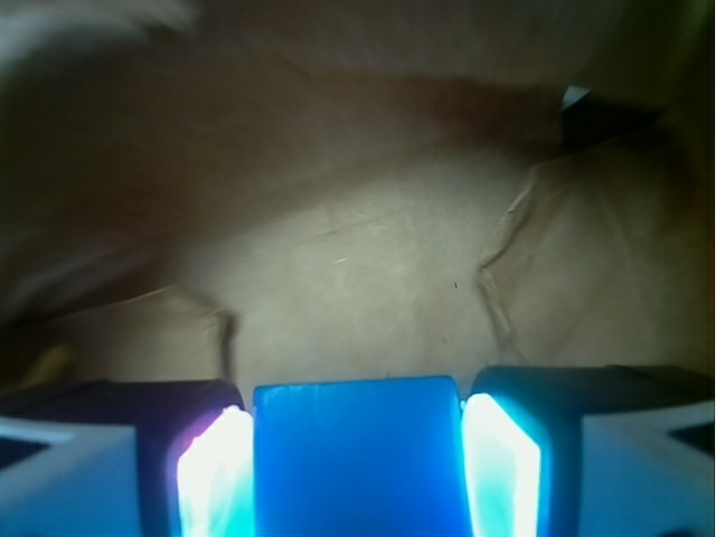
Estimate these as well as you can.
The camera sees the point at (327,336) at a depth of 14.1 cm.
The z-distance from the camera to the point at (264,204) is 14.3 cm.
The distance between the lens and the point at (389,124) is 13.1 cm.
The Euclidean distance from the point at (389,124) to the point at (365,295) measures 6.3 cm.
The range from the camera to the point at (332,295) is 14.2 cm.
Of the point at (365,295) and the point at (576,59), the one farther from the camera is the point at (365,295).
